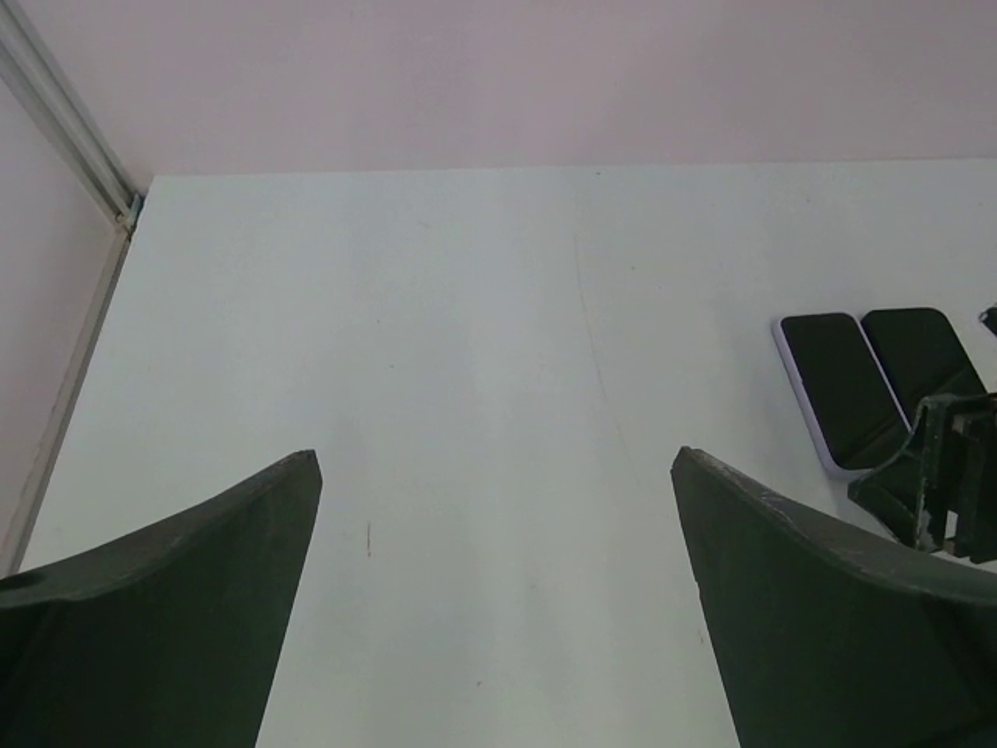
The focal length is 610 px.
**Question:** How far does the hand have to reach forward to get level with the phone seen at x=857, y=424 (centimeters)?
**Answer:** Roughly 19.6 cm.

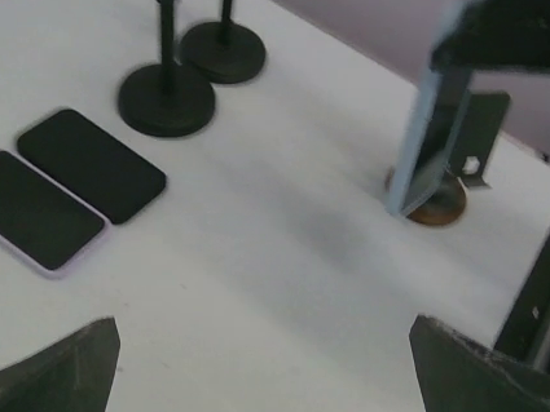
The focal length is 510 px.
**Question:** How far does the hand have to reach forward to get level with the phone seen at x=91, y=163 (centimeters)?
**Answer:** Roughly 31.2 cm.

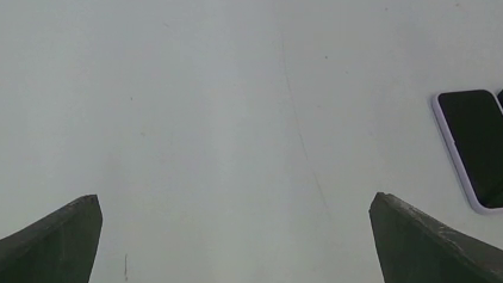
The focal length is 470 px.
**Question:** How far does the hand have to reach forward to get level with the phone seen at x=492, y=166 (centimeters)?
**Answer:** Roughly 21.0 cm.

